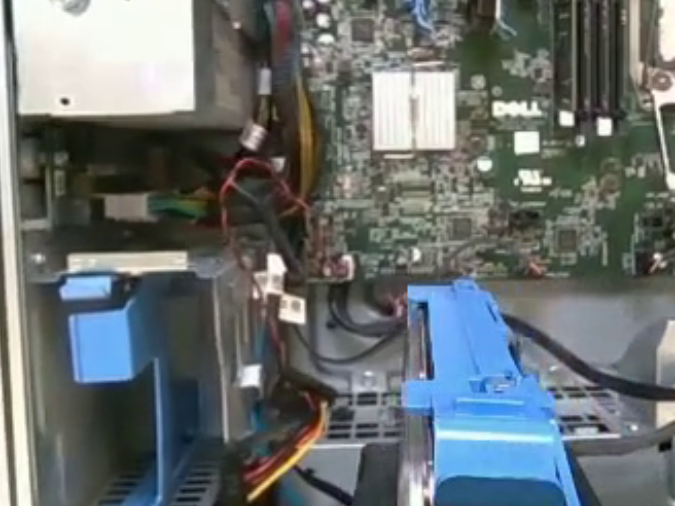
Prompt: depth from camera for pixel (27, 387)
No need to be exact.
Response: 30 centimetres

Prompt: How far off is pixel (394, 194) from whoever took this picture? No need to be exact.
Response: 43 centimetres

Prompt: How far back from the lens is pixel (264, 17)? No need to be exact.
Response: 40 centimetres

